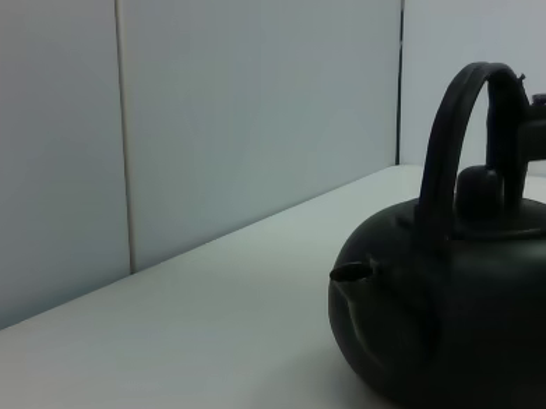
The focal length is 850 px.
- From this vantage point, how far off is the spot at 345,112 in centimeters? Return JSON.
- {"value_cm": 79.8}
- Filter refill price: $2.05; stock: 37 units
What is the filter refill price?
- The filter refill costs $2.05.
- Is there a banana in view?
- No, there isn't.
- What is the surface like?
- It is a smooth, plain white surface.
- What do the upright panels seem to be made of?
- Smooth painted or laminated board
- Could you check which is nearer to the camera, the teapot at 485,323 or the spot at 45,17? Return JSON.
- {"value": "teapot at 485,323"}
